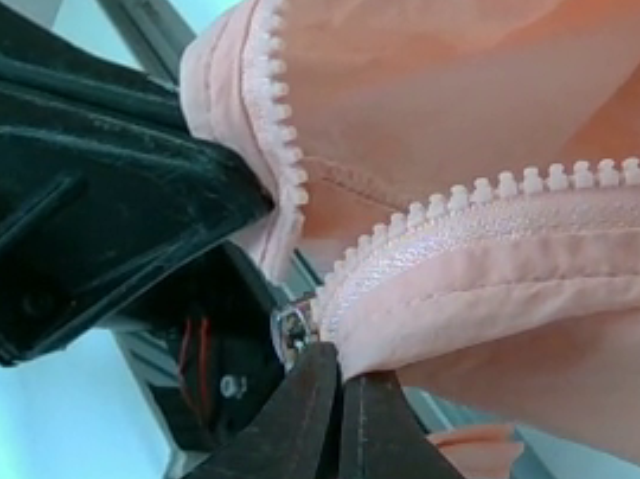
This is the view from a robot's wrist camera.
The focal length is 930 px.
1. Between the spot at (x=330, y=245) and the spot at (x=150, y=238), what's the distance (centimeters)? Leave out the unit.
3.6
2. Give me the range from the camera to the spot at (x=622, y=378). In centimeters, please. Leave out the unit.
16.8
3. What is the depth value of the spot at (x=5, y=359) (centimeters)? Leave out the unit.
21.4
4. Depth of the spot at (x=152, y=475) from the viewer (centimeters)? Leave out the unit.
50.7
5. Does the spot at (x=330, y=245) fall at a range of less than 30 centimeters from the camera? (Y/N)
Y
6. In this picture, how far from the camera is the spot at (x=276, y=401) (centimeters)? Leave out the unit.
11.7
